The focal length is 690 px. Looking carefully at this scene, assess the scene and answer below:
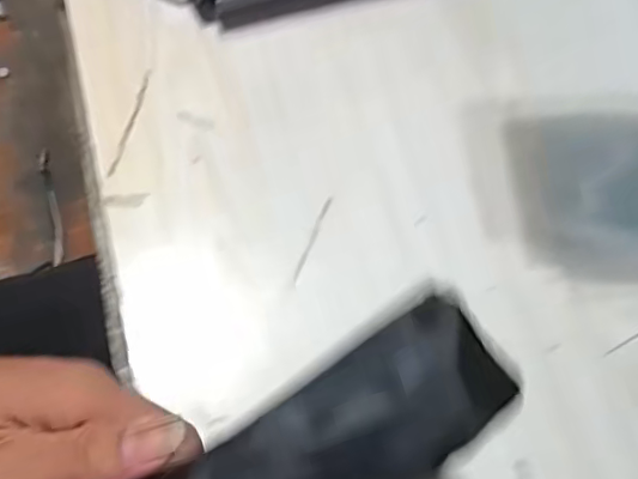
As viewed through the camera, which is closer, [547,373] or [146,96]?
[547,373]

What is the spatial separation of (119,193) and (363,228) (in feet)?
0.467

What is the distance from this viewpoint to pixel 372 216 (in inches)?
15.84

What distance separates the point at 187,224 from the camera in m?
0.393

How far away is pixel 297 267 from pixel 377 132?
0.321ft

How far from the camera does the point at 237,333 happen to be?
1.227ft

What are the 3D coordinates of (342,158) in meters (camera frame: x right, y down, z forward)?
(0.011, -0.046, 0.415)

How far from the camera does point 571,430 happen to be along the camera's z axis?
373 millimetres

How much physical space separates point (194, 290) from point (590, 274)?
220mm

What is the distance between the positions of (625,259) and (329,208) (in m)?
0.165

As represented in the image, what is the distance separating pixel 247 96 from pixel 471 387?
0.247 meters

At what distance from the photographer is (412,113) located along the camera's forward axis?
1.421ft

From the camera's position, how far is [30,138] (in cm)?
124.5

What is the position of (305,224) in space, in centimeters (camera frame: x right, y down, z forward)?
(-1.0, -0.8, 39.7)

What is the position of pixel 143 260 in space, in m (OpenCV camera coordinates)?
(-0.101, 0.012, 0.379)

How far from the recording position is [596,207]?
0.423 m

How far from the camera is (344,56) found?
1.434ft

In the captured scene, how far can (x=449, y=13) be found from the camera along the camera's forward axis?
464 millimetres

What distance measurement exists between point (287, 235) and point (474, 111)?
13.9 cm
